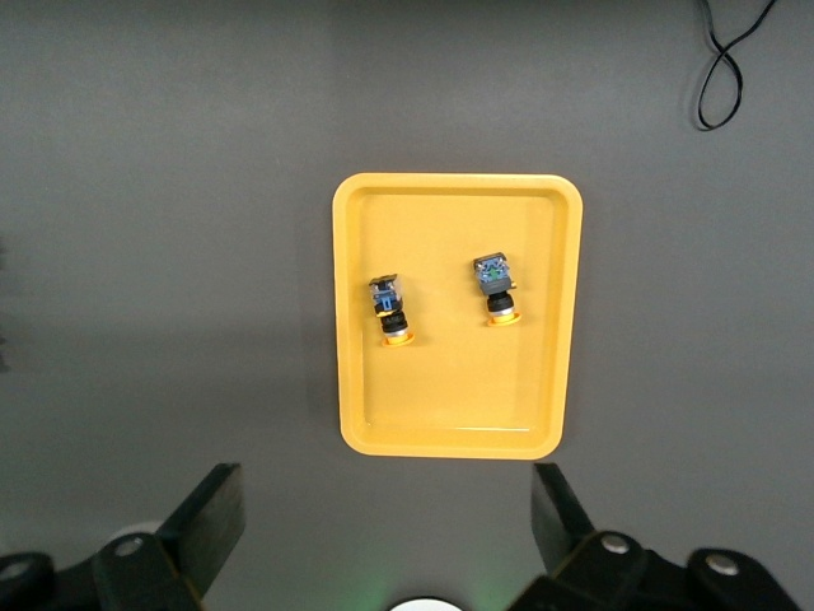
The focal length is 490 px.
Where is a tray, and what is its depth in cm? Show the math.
Position in the image: (476, 388)
Edge pixels: (451, 456), (458, 174)
Span in the image = sqrt((458 - 451)**2 + (456 - 174)**2) = 282 px
True span ~ 33.2 cm
Distance from the camera = focal length * true span / span in the image = 490 * 33.2 / 282 = 57.7 cm
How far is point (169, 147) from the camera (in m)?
0.55
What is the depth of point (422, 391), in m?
0.60
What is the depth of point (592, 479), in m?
0.62
